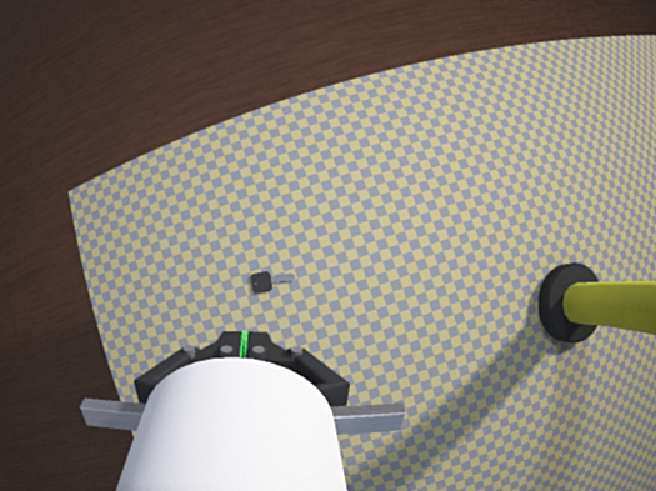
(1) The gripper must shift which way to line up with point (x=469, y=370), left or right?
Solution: Right.
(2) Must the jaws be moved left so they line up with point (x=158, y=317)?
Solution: Yes.
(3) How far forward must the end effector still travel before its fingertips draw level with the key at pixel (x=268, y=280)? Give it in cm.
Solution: 21.8 centimeters.
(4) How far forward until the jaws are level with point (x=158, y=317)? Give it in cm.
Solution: 21.8 centimeters.
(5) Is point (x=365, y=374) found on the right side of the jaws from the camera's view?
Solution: Yes.
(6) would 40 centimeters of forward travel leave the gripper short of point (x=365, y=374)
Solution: No.
